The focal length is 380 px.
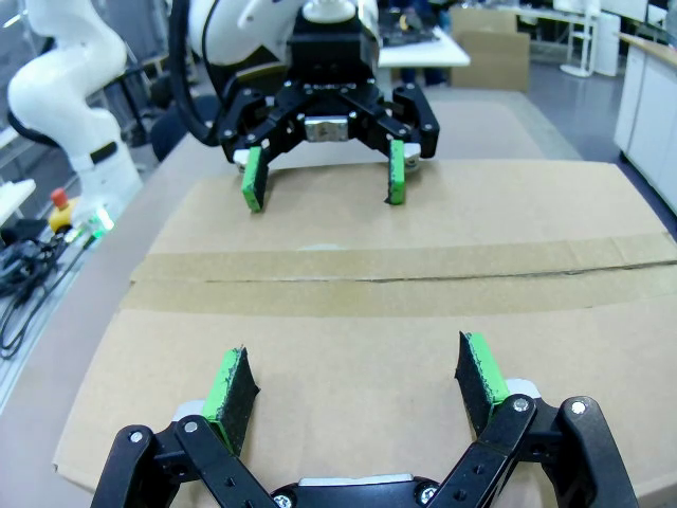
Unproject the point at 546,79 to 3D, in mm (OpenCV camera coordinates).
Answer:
(2345, -2059, 3580)

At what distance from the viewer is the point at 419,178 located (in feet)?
0.84

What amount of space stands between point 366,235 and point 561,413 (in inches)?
5.99

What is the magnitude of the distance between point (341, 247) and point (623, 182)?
0.22 metres

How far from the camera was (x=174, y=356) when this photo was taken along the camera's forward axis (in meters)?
0.16

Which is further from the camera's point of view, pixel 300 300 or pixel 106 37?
pixel 106 37

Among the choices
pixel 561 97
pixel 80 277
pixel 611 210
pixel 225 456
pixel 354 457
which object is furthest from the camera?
pixel 561 97

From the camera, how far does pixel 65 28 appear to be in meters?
0.43

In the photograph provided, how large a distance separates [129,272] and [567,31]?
19.640 feet

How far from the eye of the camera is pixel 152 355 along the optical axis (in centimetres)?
16.0

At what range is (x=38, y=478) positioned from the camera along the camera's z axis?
0.21m

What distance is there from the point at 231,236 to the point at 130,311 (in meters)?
0.08

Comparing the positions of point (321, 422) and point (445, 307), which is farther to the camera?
point (445, 307)

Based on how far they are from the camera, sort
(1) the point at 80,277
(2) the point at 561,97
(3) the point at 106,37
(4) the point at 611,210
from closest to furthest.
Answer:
(4) the point at 611,210, (1) the point at 80,277, (3) the point at 106,37, (2) the point at 561,97

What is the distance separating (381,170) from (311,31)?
0.11 m

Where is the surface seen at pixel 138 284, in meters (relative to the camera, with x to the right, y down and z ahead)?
(-0.114, 0.012, 0.199)

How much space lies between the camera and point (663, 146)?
1.61 meters

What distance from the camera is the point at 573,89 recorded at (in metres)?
3.33

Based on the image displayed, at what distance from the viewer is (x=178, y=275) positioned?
0.20 metres

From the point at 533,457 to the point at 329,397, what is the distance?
7.6cm

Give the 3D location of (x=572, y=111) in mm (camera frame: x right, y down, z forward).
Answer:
(2101, -1352, 2836)

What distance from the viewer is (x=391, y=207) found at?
23.5 centimetres

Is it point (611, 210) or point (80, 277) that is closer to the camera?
point (611, 210)
